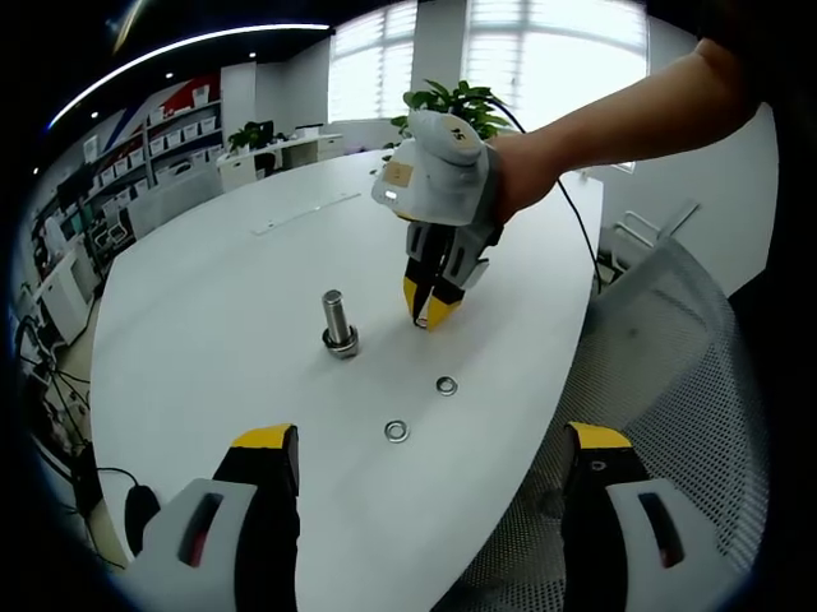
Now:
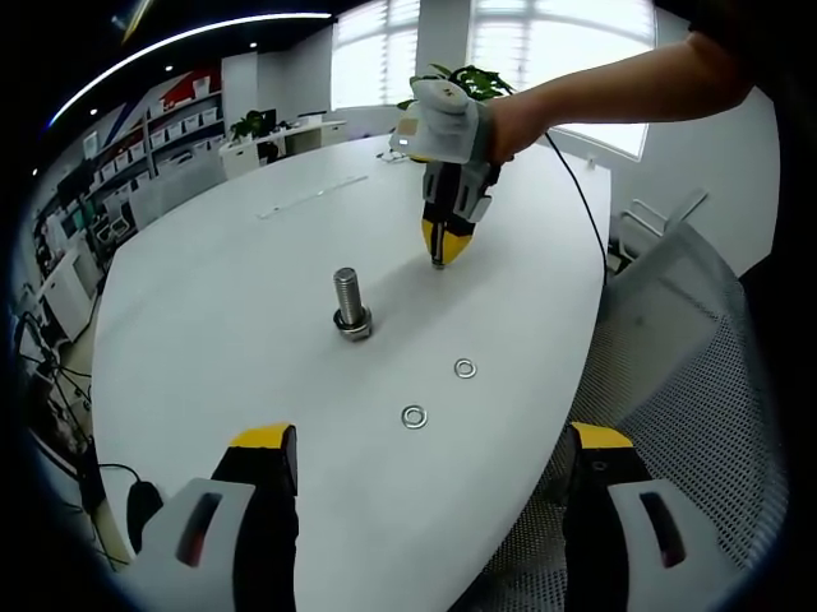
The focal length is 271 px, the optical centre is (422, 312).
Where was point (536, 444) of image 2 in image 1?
[516, 459]
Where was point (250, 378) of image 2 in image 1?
[244, 392]
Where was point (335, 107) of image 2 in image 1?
[331, 120]
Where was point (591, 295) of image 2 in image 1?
[577, 311]
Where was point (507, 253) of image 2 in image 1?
[494, 271]
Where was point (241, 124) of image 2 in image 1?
[239, 135]
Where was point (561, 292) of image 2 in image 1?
[546, 310]
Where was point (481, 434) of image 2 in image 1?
[462, 449]
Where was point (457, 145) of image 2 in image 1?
moved
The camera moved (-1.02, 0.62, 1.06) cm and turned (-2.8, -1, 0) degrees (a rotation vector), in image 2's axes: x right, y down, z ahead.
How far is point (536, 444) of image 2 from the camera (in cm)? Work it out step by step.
In image 1: (516, 459)
Lens distortion: too large to triangulate
Depth by eye ≈ 17.9 cm
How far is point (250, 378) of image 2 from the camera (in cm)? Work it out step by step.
In image 1: (244, 392)
Lens distortion: too large to triangulate
Depth by eye ≈ 20.6 cm
